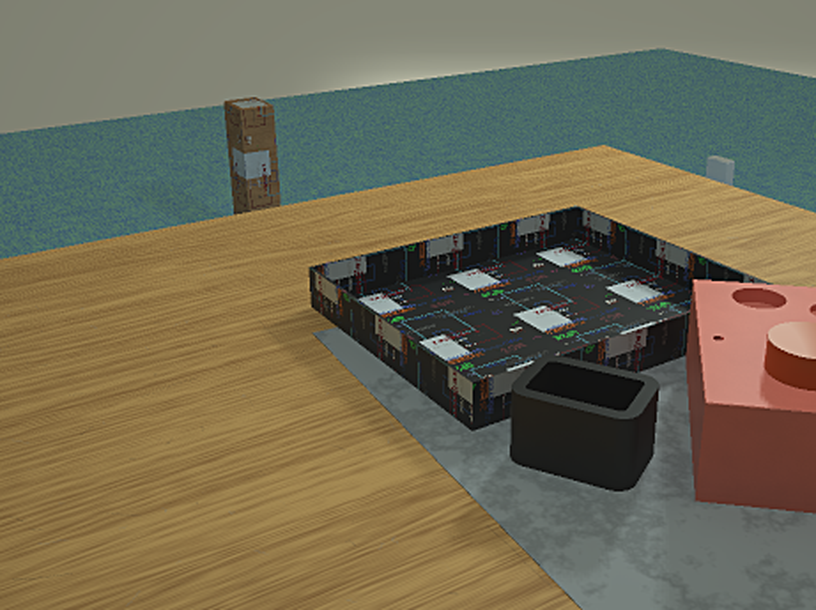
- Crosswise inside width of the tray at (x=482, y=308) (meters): 0.22 meters
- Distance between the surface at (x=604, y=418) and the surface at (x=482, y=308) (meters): 0.25 meters
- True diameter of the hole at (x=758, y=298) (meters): 0.03 meters
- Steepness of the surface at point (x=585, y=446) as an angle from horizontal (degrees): 90 deg
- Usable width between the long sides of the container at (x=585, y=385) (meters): 0.04 meters
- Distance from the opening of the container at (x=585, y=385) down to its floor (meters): 0.04 meters
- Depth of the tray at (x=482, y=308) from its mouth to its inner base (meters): 0.03 meters
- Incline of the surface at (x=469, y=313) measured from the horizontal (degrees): 0 deg
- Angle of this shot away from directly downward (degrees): 66 deg
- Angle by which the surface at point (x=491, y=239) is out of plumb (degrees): 0 deg
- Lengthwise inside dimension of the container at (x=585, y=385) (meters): 0.06 meters
